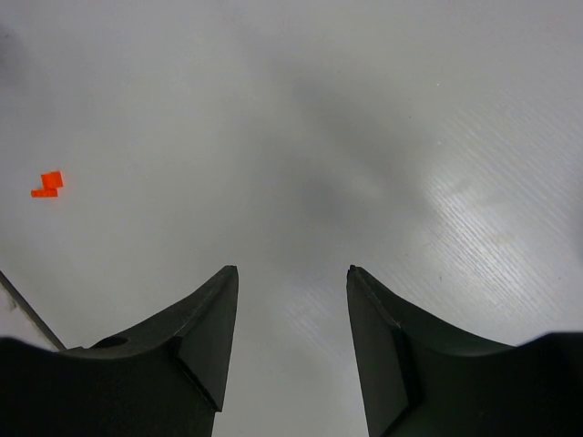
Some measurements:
[request] distance camera the small orange-red plastic brick at (49,191)
[reply] 359 mm.
[request] Should you shift left or right to be lined up with the small orange-red plastic brick at (49,191)?
[reply] Left.
